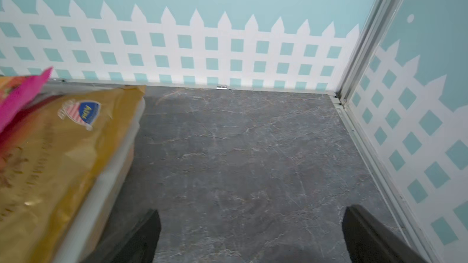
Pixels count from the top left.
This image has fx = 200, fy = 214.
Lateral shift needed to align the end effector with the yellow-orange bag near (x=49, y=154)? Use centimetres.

19.0 cm to the left

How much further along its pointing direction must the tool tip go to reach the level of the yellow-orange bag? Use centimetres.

8.5 cm

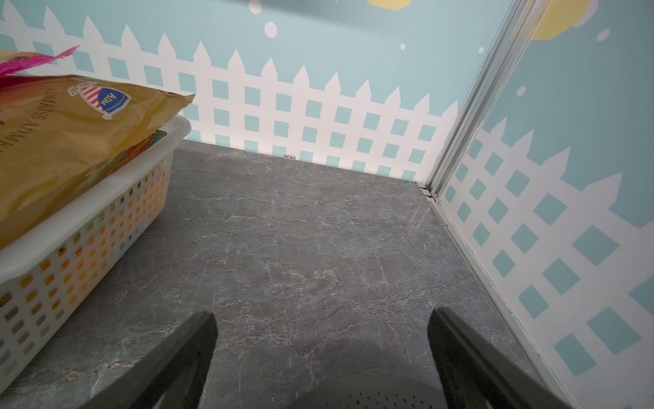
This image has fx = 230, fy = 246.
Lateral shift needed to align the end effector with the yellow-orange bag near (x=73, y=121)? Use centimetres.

17.9 cm to the left

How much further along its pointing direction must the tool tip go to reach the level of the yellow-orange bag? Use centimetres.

10.5 cm

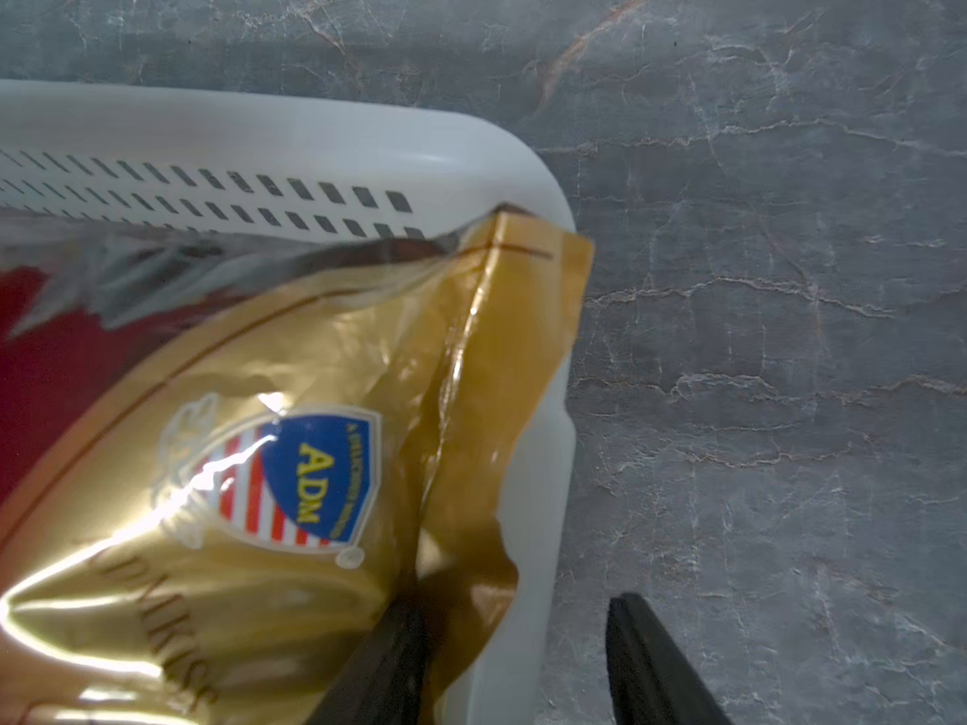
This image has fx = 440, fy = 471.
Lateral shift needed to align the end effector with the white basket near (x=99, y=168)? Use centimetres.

13.7 cm to the left

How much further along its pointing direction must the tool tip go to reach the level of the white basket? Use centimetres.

9.3 cm

